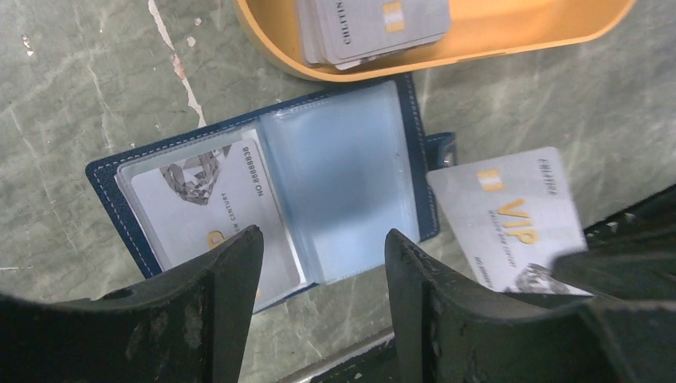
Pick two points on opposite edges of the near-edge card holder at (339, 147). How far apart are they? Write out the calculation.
True span ≈ 9.6 cm
Edges: (256, 111), (311, 284)
Apparent span = √((311 - 256)² + (284 - 111)²) = 182 px
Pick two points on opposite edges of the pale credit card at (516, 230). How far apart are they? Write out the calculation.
True span ≈ 5.3 cm
Edges: (459, 244), (577, 217)
Apparent span = √((577 - 459)² + (244 - 217)²) = 121 px
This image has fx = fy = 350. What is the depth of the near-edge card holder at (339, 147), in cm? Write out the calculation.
Depth = focal length × true span / apparent span = 350 × 9.6 / 182 = 18.5 cm
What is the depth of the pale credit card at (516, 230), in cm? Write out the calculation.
Depth = focal length × true span / apparent span = 350 × 5.3 / 121 = 15.3 cm
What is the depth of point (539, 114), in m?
0.217
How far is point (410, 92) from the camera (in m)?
0.182
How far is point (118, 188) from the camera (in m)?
0.147
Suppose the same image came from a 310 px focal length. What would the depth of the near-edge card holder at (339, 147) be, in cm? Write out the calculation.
Depth = focal length × true span / apparent span = 310 × 9.6 / 182 = 16.4 cm
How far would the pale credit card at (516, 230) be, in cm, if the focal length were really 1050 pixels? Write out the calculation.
Depth = focal length × true span / apparent span = 1050 × 5.3 / 121 = 46.0 cm
